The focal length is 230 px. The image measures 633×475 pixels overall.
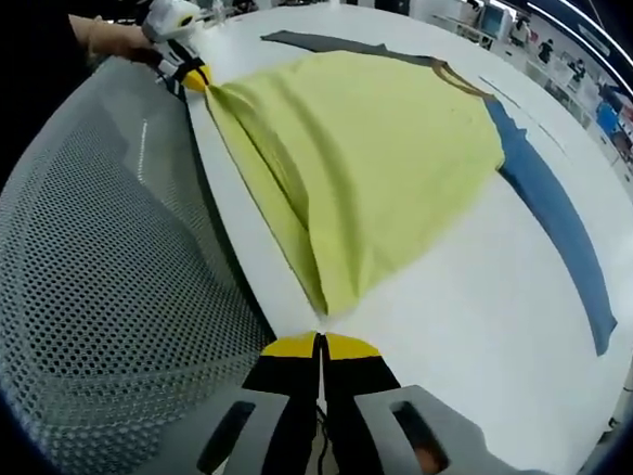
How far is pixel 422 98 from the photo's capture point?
0.245 m

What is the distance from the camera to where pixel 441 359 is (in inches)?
4.48

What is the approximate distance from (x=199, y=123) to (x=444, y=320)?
1.081ft

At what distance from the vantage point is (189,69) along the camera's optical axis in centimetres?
23.9

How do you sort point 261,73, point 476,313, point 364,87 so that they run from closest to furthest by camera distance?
1. point 476,313
2. point 364,87
3. point 261,73

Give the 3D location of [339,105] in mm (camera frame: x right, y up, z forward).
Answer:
(26, 150, 231)

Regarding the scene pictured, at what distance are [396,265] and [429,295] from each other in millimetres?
31

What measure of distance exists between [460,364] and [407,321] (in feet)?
0.167

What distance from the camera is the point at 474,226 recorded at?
15.6 centimetres

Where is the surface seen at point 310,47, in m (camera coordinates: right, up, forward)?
(-0.015, 0.400, 0.361)

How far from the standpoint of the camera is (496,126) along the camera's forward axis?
221mm

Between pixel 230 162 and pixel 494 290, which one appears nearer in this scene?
pixel 494 290

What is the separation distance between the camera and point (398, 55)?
1.084ft

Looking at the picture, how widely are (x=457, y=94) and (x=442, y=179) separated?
0.222 m

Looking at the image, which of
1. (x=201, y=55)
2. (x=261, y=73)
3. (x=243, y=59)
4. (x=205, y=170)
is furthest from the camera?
(x=201, y=55)

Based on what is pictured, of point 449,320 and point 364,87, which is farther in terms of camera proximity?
point 364,87

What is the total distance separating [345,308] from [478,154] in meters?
0.214

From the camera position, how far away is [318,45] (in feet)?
1.205

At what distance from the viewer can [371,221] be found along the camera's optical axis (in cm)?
15.3

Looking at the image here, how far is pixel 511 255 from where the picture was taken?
141 mm

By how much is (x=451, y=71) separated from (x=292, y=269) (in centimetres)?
47.0

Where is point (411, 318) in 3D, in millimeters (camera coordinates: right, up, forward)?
(59, -51, 129)
